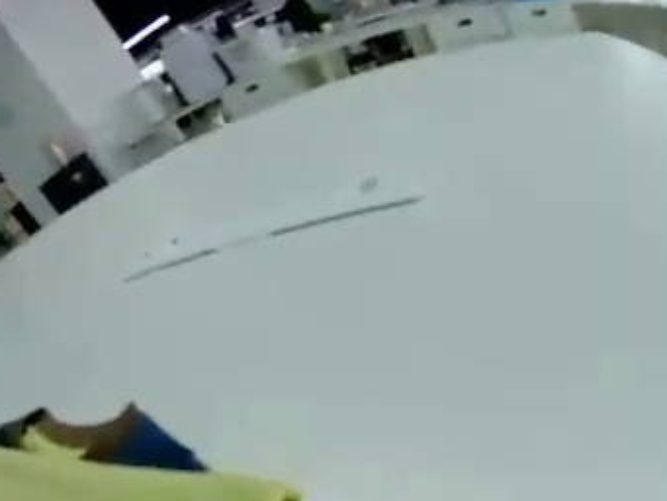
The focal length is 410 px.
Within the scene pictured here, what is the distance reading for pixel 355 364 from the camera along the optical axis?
0.179 m

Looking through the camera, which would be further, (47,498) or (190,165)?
(190,165)

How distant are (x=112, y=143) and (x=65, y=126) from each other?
355mm

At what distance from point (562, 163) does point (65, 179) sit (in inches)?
106.60

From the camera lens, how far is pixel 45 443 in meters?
0.189

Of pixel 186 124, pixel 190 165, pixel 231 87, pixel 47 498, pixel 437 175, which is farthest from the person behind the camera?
pixel 186 124

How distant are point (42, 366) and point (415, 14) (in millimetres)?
2160

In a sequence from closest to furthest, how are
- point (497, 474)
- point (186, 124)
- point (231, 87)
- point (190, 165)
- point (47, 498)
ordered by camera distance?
point (497, 474)
point (47, 498)
point (190, 165)
point (231, 87)
point (186, 124)

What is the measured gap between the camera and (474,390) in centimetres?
14.4

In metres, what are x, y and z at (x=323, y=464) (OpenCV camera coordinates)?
(-0.001, 0.080, 0.140)

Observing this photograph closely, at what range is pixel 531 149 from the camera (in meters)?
0.284

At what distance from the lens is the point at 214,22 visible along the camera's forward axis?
4854 millimetres

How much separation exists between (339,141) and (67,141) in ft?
8.449

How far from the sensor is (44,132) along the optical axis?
221.6 cm

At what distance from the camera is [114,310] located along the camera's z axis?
1.077ft

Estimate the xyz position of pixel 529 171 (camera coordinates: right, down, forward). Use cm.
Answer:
(13.6, -6.0, 26.0)

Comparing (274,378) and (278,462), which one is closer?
(278,462)

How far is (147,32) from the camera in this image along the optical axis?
16.512ft

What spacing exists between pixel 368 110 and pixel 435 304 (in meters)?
0.381

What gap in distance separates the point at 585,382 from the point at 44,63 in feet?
9.846

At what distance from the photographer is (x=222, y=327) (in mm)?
242

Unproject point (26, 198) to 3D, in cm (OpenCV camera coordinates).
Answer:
(-229.1, -53.8, 251.3)

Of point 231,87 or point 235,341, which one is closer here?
point 235,341
